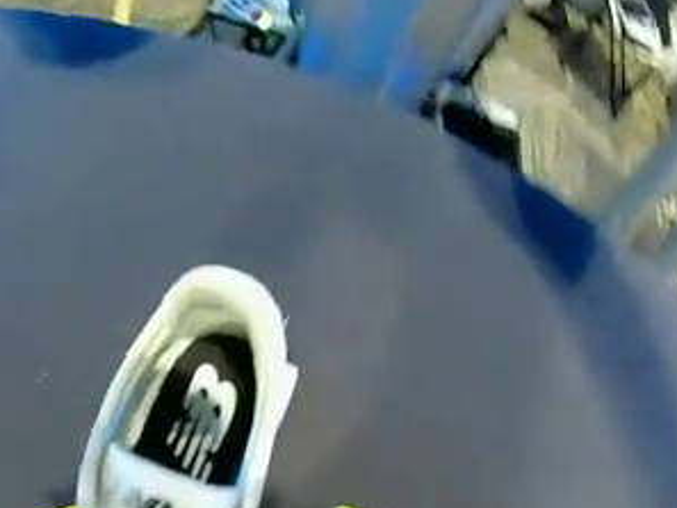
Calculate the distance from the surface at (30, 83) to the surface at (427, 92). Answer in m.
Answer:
Around 0.630 metres.
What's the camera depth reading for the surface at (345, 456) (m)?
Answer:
Depth: 0.279 metres.
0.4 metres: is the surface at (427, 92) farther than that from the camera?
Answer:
Yes.
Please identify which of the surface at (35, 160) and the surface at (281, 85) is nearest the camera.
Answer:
That's the surface at (35, 160).
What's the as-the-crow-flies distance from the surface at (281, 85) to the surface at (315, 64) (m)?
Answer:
Looks like 0.435 metres.
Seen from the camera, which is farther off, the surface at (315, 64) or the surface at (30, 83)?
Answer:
The surface at (315, 64), by depth.
